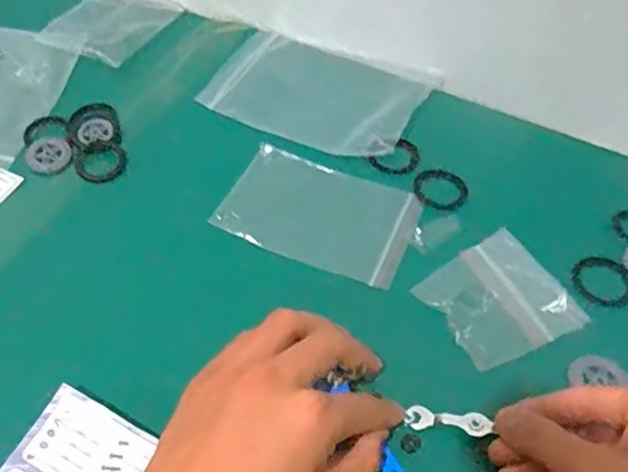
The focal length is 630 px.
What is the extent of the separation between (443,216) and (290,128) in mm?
137

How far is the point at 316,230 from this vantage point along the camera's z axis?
436mm

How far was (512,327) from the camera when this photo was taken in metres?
0.378

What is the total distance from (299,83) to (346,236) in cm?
16.0

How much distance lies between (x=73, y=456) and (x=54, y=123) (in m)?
0.285

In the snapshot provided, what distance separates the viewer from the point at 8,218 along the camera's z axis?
0.428 meters

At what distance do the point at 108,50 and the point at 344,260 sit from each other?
0.928 feet

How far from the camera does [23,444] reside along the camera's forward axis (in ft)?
1.026

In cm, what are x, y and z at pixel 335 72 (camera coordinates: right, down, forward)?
(1.5, -13.2, 53.4)

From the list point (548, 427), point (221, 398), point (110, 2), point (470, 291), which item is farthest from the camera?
point (110, 2)

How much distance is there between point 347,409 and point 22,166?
0.324 metres

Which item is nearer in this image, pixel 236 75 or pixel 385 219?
pixel 385 219

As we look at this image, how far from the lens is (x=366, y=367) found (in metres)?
0.340

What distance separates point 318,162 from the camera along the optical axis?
47.9 cm

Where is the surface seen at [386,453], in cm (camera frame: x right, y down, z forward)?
(3.9, 11.7, 33.6)

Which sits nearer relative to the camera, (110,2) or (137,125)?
(137,125)

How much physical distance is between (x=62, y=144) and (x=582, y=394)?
0.389 meters

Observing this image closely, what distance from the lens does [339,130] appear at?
496 mm

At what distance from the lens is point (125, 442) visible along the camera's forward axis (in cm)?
32.2

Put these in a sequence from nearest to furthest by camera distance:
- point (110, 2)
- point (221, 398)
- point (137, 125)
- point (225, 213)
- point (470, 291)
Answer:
point (221, 398)
point (470, 291)
point (225, 213)
point (137, 125)
point (110, 2)

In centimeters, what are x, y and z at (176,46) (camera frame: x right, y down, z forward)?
(-12.5, -17.0, 57.2)

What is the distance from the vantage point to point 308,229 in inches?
17.18

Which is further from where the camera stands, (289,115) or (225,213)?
(289,115)
